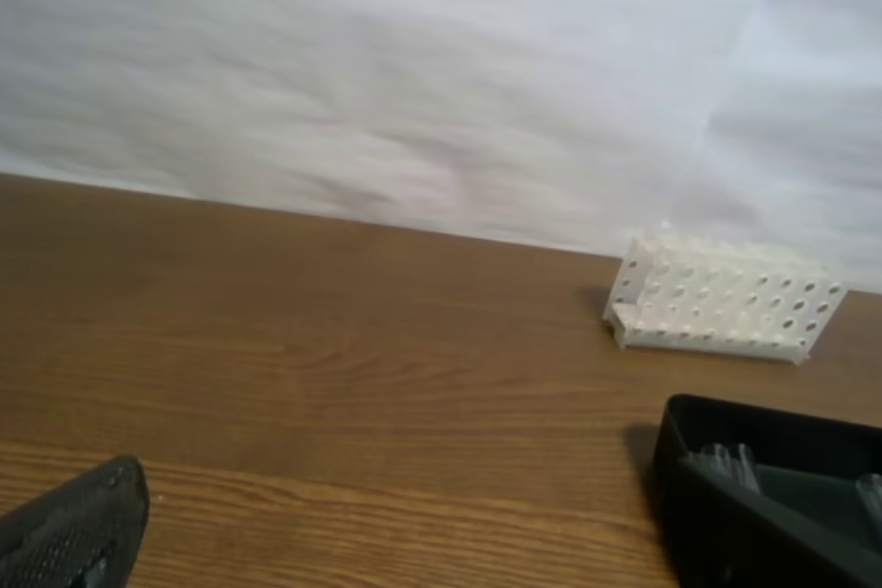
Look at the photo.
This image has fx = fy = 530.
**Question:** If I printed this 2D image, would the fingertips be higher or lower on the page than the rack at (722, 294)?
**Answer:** lower

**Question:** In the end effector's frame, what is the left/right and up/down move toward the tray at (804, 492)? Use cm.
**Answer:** right by 25.8 cm, down by 19.2 cm

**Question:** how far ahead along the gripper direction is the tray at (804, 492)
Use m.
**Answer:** about 0.186 m

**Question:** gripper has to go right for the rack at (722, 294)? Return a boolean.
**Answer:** true

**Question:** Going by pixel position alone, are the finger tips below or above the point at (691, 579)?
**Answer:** above

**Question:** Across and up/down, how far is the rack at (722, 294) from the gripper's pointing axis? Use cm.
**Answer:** right by 26.4 cm, down by 12.3 cm

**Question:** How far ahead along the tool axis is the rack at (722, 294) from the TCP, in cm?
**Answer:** about 33.8 cm

